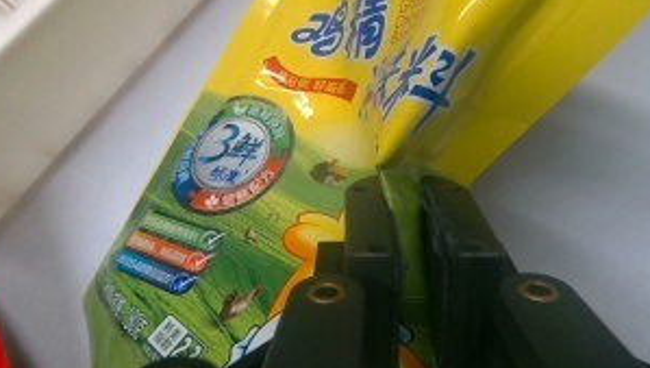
Which of the spot at 501,11 and the spot at 111,18 is at the greater distance from the camera? Answer: The more distant is the spot at 111,18.
Which of the spot at 285,234 and the spot at 1,323 is at the greater distance from the camera? Answer: The more distant is the spot at 1,323.
Estimate the real-world distance between the spot at 285,234 and the spot at 501,11. Report lengths in inches. A rough figure will do. Answer: It comes to 3 in.
How far is it from the spot at 1,323 over to the spot at 48,83? Report lengths in inches. A rough figure will do. Answer: Estimated: 4 in.
distance from camera to the spot at 29,88? Report lengths in inches. A rough figure will do. Answer: Approximately 8 in.
The spot at 203,66 and the spot at 29,88: distance? Report lengths in inches. A rough figure will do. Answer: Somewhere around 3 in.
Camera distance of the spot at 203,66? Report lengths in inches. A rough figure will do. Answer: 9 in.
Depth to the spot at 48,83, please. Report lengths in inches. A rough figure will do. Answer: It's about 8 in away.
